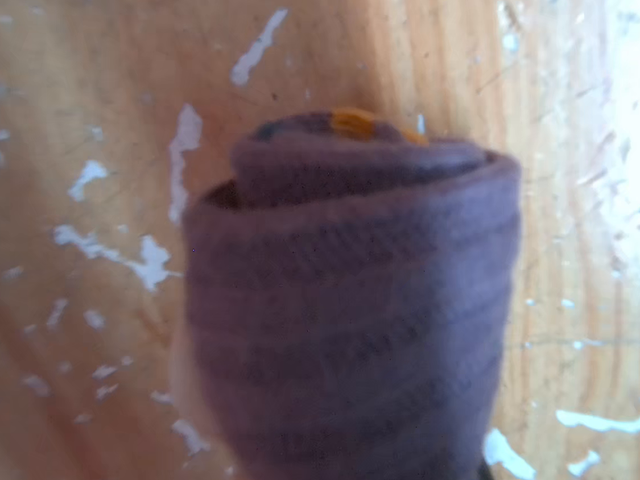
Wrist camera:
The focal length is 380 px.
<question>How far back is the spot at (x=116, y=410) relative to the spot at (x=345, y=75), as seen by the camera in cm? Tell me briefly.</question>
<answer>The difference in camera distance, the spot at (x=116, y=410) minus the spot at (x=345, y=75), is 8.1 centimeters.</answer>
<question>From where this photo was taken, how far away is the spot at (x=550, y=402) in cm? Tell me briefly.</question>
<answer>Looking through the camera, the spot at (x=550, y=402) is about 9.6 centimeters away.</answer>
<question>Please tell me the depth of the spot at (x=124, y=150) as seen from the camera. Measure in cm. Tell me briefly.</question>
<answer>In camera coordinates, the spot at (x=124, y=150) has a depth of 10.4 centimeters.</answer>
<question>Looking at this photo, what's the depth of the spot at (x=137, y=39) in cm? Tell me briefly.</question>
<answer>From the lens, the spot at (x=137, y=39) is about 8.9 centimeters away.</answer>
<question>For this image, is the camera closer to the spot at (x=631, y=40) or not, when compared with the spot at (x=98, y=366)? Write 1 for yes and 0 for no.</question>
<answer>1</answer>
